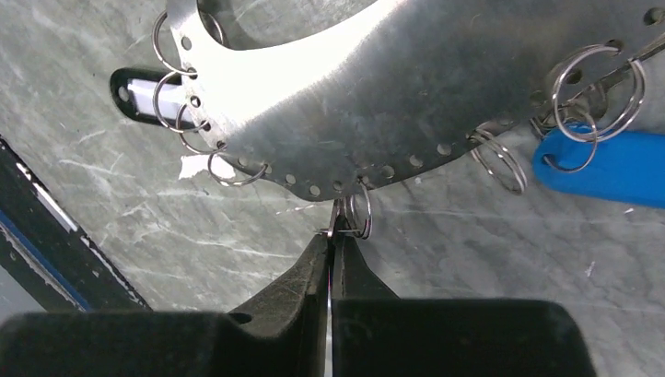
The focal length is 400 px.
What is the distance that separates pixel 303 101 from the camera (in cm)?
13.2

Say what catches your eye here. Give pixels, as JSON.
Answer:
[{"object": "keyring", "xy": [504, 164]}]

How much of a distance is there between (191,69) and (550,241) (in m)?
0.14

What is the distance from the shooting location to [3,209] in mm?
265

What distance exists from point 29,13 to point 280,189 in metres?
0.13

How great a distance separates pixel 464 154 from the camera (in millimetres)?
122

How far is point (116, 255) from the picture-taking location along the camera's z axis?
9.59 inches

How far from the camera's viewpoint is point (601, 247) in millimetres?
122

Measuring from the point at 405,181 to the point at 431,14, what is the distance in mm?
55

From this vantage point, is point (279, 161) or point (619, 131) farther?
point (279, 161)

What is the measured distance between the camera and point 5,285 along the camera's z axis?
12.79 inches

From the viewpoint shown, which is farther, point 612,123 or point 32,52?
point 32,52

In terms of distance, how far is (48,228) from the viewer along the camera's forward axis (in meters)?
0.26

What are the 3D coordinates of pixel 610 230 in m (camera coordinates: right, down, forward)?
(0.086, 0.013, 0.119)

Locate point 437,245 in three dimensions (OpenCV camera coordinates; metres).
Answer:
(0.039, 0.021, 0.147)

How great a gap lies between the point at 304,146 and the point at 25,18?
0.451 ft

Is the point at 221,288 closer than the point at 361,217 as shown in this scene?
No

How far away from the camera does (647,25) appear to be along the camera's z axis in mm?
89
